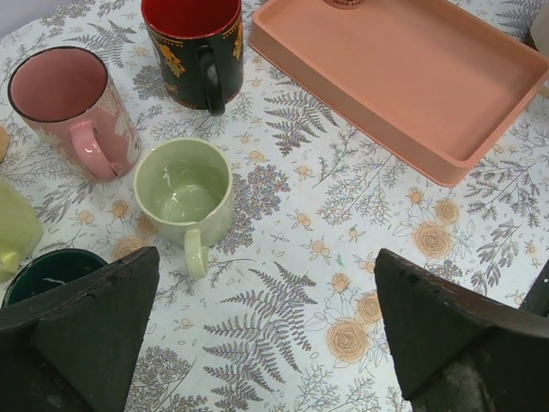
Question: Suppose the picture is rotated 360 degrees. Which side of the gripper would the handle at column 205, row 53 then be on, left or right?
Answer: left

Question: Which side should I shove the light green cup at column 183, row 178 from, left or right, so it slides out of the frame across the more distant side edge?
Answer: left

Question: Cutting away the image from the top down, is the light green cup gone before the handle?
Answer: no

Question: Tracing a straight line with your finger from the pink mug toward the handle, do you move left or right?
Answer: right

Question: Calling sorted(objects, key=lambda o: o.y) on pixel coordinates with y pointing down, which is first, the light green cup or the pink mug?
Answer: the pink mug

